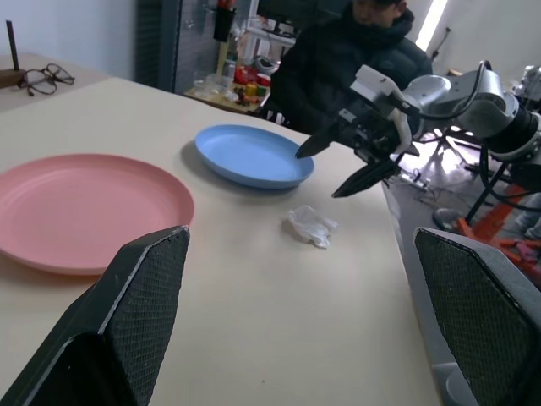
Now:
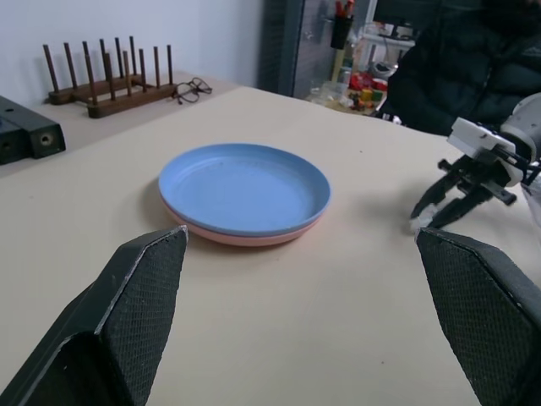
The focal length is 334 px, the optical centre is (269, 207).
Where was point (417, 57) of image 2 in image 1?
[296, 58]
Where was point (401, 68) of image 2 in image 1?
[282, 66]
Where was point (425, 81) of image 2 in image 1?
[304, 81]
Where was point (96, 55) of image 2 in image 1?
out of view
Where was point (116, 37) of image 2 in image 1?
out of view
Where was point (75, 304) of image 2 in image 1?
on the gripper
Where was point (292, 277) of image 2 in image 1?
hidden
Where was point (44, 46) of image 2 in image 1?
out of view
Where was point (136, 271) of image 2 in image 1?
on the gripper
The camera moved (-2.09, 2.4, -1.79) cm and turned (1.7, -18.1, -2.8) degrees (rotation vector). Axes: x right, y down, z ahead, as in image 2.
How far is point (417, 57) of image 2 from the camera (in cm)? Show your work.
In image 1: (296, 58)
Lens distortion: small
Corrected for the turn = (296, 58) rotated by (-1.7, 18.1, 2.8) degrees = (416, 62)
Parallax in y = 62 - 57 = 5 px, too small to triangulate
Depth: about 105.1 cm
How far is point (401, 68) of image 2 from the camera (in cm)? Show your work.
In image 1: (282, 66)
Lens distortion: small
Corrected for the turn = (282, 66) rotated by (-1.7, 18.1, 2.8) degrees = (399, 72)
Parallax in y = 72 - 68 = 4 px, too small to triangulate
Depth: about 110.9 cm
